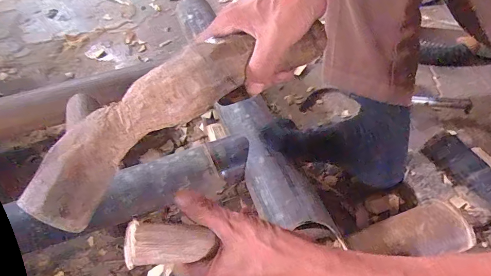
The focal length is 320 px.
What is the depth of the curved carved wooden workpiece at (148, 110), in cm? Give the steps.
Edge pixels: (44, 223), (321, 21)
True span ~ 28.9 cm
Span in pixels = sqrt((321 - 44)**2 + (223 - 21)**2) = 343 px
Depth = focal length * true span / span in pixels = 320 * 28.9 / 343 = 27.0 cm
